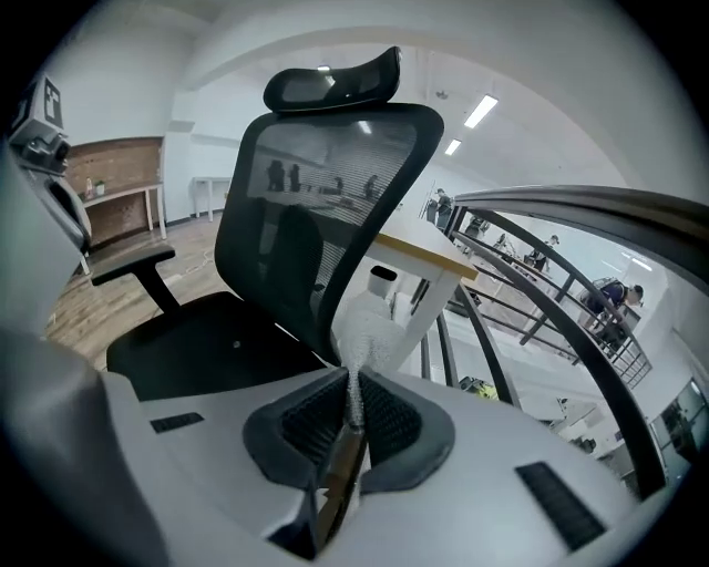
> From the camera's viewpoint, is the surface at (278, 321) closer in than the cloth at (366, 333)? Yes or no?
no
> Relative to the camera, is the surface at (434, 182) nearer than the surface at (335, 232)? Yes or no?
no
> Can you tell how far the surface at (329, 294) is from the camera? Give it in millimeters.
approx. 280 mm
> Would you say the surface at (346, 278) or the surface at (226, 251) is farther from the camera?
the surface at (226, 251)
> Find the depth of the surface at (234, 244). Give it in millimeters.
approx. 367 mm
